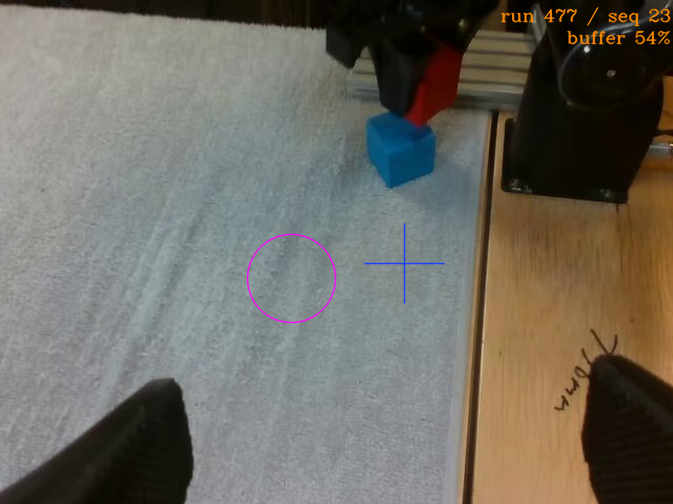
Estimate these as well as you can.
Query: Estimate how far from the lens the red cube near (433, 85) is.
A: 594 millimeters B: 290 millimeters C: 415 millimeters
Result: C
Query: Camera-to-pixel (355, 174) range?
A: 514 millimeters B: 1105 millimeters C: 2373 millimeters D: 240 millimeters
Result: A
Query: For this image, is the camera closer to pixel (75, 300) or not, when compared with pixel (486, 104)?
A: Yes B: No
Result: A
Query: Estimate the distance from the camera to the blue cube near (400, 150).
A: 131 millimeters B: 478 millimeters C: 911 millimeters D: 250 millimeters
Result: B
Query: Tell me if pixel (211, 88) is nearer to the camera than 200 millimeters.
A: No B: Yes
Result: A
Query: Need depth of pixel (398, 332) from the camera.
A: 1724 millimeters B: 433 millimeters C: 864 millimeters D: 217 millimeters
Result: B
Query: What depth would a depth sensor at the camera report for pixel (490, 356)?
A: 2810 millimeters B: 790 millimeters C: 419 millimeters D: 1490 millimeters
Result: C
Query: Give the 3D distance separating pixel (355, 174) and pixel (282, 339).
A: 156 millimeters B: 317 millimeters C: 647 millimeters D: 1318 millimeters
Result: A
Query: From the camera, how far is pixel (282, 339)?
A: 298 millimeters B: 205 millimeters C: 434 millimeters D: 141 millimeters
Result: C
